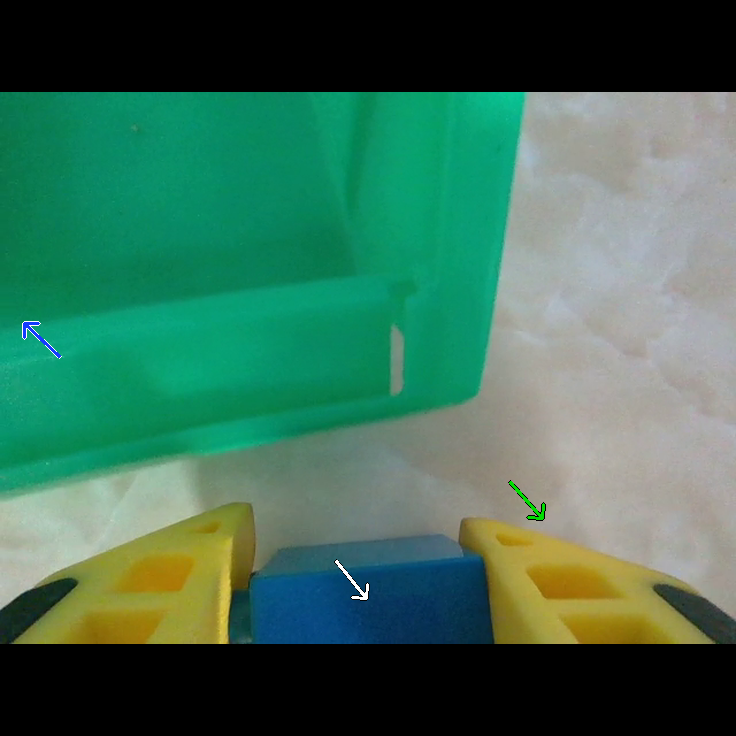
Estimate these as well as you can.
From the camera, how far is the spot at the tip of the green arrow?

Roughly 109 mm.

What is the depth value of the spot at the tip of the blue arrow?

Roughly 106 mm.

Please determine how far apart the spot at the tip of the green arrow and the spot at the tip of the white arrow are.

Roughly 58 mm.

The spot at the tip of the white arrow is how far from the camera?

Roughly 71 mm.

